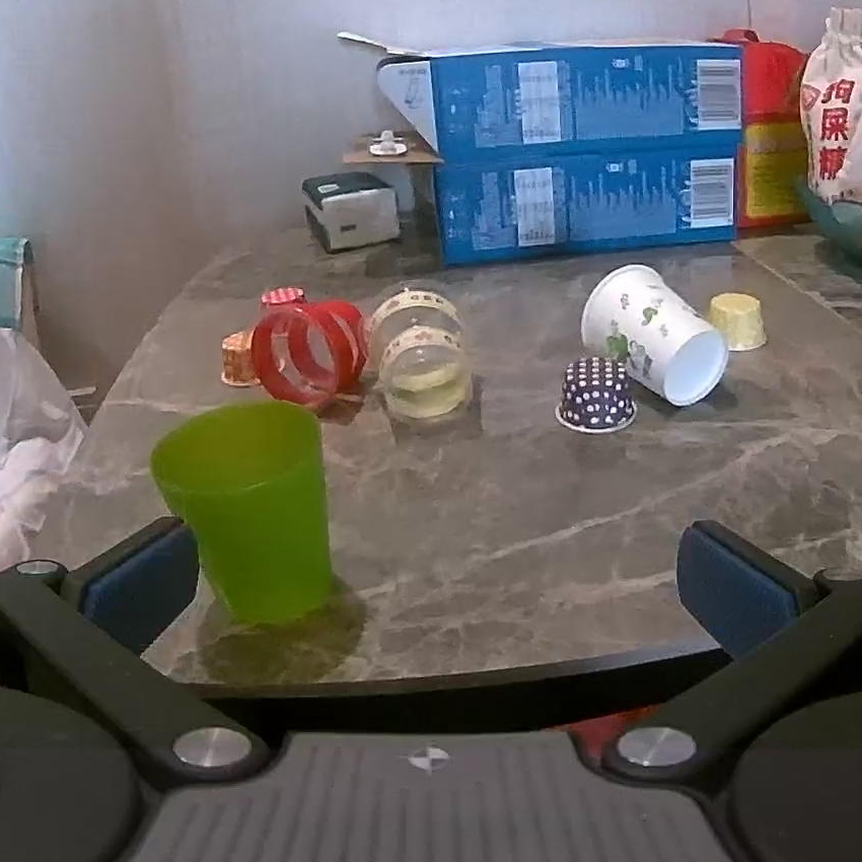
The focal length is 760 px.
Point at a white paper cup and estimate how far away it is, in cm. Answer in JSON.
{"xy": [637, 321], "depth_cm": 44.4}
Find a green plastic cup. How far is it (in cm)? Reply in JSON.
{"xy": [271, 536], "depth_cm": 28.9}
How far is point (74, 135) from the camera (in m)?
0.881
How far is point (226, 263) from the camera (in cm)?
83.6
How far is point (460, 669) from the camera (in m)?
0.279
